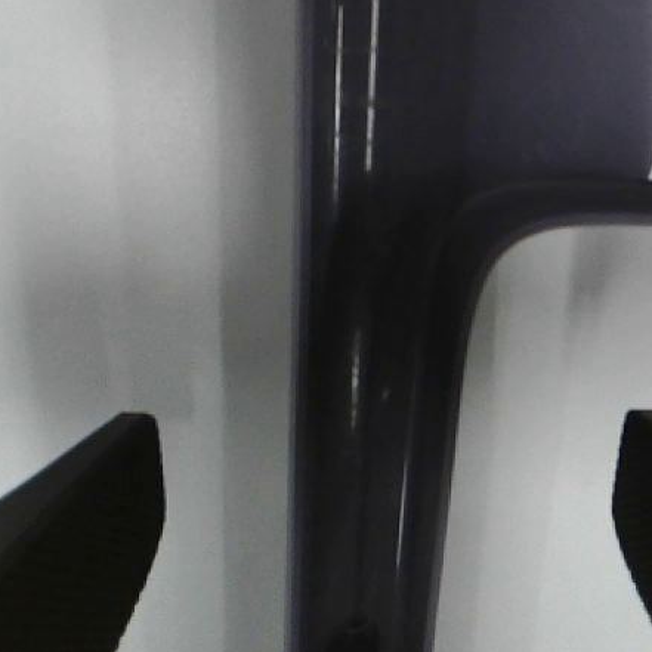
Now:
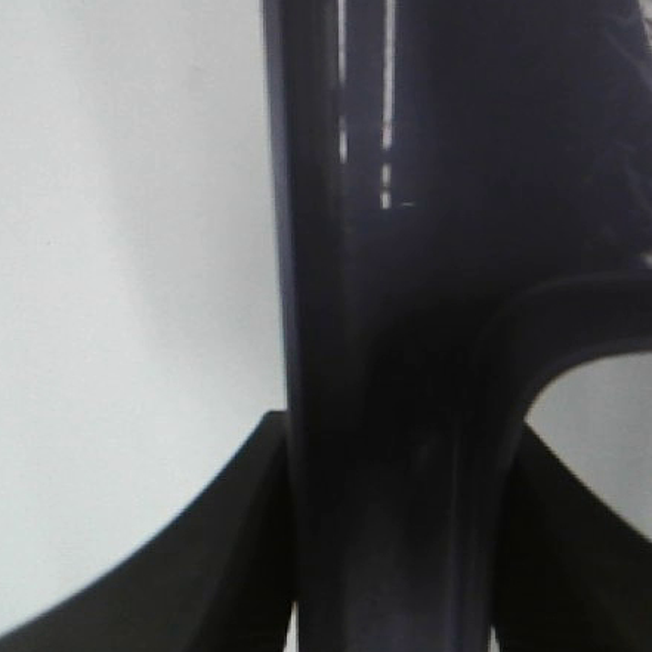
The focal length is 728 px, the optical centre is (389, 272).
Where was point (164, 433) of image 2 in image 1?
out of view
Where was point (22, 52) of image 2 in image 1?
out of view
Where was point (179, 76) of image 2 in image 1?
out of view
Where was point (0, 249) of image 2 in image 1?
out of view
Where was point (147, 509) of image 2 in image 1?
out of view
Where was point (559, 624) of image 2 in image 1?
on the gripper
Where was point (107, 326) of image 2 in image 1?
out of view
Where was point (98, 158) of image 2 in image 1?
out of view
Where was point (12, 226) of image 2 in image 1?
out of view
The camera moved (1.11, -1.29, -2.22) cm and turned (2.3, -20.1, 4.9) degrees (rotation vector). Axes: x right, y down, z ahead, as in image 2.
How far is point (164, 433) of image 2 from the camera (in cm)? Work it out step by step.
Match in image 1: out of view, so can't triangulate
Estimated depth ≈ 18.5 cm
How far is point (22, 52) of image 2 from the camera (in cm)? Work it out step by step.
Match in image 1: out of view, so can't triangulate
Estimated depth ≈ 16.2 cm
